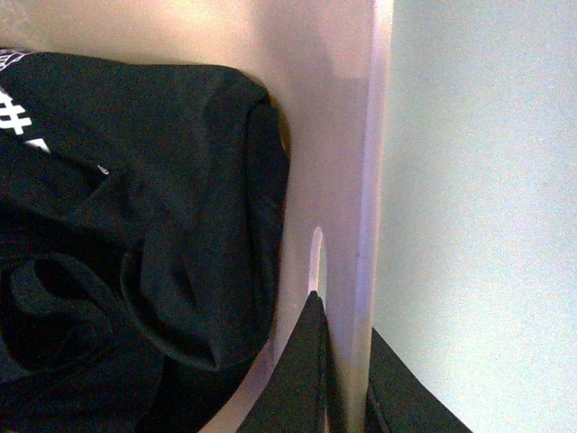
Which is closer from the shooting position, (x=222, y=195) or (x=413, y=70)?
(x=222, y=195)

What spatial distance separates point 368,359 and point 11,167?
0.277 meters

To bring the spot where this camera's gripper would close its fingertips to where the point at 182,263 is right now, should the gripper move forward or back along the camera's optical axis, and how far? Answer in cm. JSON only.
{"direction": "forward", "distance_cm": 12.5}

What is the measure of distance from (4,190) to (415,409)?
0.283 meters

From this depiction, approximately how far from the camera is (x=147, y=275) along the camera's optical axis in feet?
0.779

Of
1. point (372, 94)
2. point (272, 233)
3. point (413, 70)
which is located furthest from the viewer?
point (413, 70)

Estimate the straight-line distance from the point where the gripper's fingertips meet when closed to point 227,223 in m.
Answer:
0.119

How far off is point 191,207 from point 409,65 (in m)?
0.250

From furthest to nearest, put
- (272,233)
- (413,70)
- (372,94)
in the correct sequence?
(413,70), (272,233), (372,94)

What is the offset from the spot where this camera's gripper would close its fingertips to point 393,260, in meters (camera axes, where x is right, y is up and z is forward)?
(0.092, -0.015, 0.241)

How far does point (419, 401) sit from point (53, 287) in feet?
0.786

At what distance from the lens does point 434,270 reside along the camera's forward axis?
345mm

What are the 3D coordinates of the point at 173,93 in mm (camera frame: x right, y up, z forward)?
(-73, 80, 225)

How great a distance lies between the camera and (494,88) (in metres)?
0.345

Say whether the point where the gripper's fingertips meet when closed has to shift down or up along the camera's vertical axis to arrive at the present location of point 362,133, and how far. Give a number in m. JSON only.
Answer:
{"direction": "up", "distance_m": 0.039}

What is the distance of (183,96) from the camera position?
0.729 feet

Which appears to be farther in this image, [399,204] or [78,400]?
[399,204]

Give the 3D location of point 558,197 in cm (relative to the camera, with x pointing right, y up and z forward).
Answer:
(27.0, 2.4, 35.6)

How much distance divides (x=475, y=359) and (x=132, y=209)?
13.54 inches

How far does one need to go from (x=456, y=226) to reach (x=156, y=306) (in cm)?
27.7

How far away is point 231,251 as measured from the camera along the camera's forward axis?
0.207 m

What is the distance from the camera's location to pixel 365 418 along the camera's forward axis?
69 mm

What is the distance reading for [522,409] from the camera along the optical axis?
35.8 centimetres

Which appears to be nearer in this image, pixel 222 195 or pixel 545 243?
pixel 222 195

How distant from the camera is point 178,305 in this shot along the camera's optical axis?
220 mm

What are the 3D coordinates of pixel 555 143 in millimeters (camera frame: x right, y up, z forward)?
(265, 77, 353)

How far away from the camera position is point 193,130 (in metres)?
0.223
